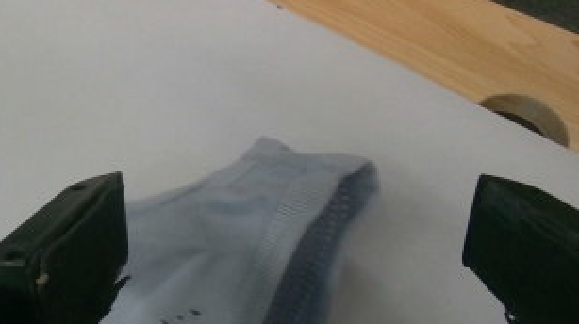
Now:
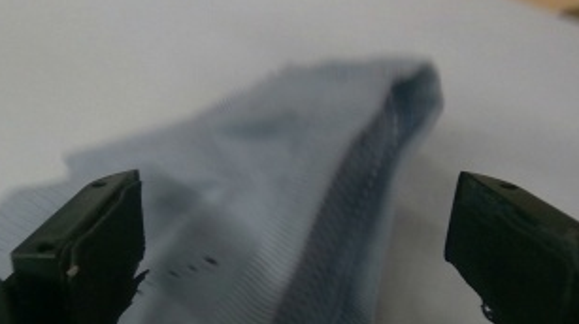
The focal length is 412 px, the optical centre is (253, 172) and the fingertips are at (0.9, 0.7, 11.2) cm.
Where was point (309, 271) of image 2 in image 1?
[275, 318]
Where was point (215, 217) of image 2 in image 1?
[199, 276]
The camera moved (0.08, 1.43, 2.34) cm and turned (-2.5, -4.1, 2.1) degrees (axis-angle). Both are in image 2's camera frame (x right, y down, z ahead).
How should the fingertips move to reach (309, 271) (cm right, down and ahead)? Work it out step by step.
In image 1: (275, 318)
Lens distortion: small
Without the rotation = (275, 318) rotated by (2.5, 4.1, -2.1) degrees = (309, 298)
Shift in y = 298 − 271 = 27 px
Pixels from centre = 298 − 172 = 126 px
Depth = (focal length × move down − pixels from centre × move ahead) ÷ shift = (412 × 1.43 − 126 × 2.34) ÷ 27 = (589.16 − 294.84) ÷ 27 = 294.32 ÷ 27 = 10.9 cm
Right of the camera = (x − centre x) × depth ÷ focal length = (309 − 253) × 10.9 ÷ 412 = 1.5 cm
Down from the camera = (y − centre y) × depth ÷ focal length = (271 − 172) × 10.9 ÷ 412 = 2.6 cm
From the fingertips = (right, down, depth) − fingertips = (1.5, 2.6, 10.9) − (0.9, 0.7, 11.2) = (0.6, 1.9, -0.3) cm
Between the fingers? maybe
